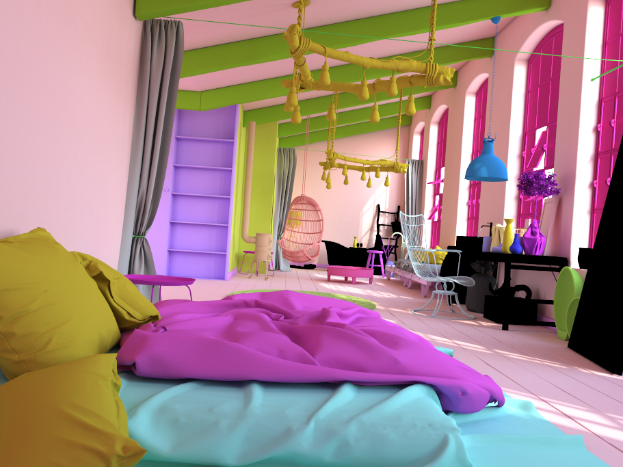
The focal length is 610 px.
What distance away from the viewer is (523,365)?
4596mm

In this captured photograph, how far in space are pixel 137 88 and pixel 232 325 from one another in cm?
323

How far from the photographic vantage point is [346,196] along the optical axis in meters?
15.6

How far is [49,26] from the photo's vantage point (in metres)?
3.48

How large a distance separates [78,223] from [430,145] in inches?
408

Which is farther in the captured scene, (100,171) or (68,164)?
(100,171)

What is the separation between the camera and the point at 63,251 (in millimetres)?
2823

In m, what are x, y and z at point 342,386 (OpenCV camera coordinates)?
(0.13, 0.65, 2.56)

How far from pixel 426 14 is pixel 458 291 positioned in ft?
12.6

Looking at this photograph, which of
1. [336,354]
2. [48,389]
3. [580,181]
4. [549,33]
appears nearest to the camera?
[48,389]

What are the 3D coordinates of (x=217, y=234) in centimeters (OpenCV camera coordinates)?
(-161, 1, 1031)

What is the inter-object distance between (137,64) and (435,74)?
105 inches

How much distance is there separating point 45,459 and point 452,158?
1043cm

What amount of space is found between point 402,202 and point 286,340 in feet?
43.5

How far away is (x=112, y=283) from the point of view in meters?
3.08

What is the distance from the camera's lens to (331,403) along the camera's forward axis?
2371mm

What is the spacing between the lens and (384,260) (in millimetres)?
14443

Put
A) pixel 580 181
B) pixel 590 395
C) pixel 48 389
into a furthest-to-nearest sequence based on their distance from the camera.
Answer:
pixel 580 181 → pixel 590 395 → pixel 48 389

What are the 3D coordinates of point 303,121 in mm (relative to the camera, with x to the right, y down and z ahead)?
(-181, -2471, 13374)

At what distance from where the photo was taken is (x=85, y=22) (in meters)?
4.06

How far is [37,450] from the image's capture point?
5.97ft

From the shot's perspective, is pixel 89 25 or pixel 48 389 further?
pixel 89 25
